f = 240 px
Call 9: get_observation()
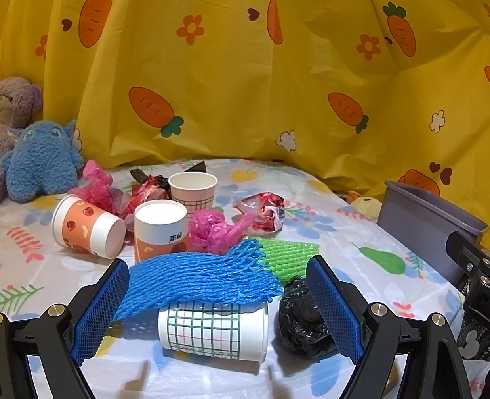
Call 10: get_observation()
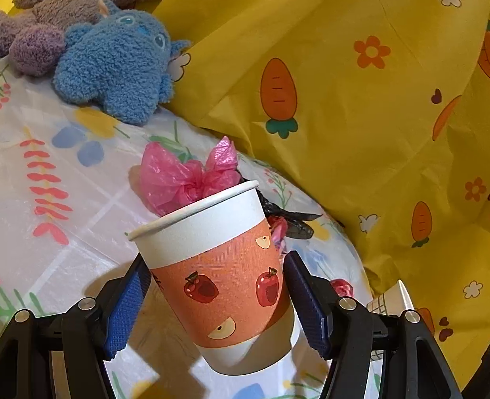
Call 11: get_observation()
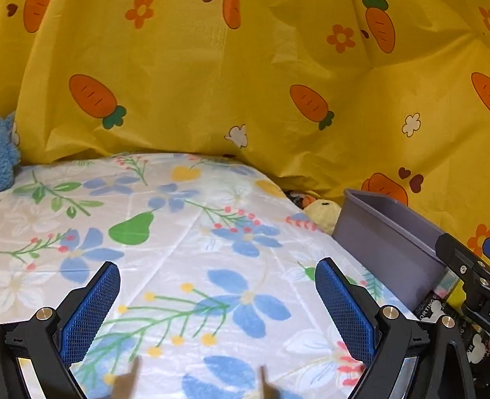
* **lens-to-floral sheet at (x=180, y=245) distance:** 31.1 cm
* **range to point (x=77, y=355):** 5.5 cm
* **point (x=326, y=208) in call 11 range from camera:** 56.7 cm
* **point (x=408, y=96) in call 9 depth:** 59.3 cm
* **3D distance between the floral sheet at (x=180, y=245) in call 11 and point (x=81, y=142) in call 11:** 36.4 cm
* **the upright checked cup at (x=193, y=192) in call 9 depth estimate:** 30.3 cm
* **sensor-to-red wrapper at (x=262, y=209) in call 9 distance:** 36.2 cm
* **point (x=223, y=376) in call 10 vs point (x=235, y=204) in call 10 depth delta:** 6.5 cm
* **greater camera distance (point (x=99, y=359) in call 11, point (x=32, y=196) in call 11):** point (x=32, y=196) in call 11
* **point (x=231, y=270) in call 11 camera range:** 29.0 cm
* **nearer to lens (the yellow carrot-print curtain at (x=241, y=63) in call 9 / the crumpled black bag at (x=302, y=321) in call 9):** the crumpled black bag
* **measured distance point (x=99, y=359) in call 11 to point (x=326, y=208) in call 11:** 54.2 cm
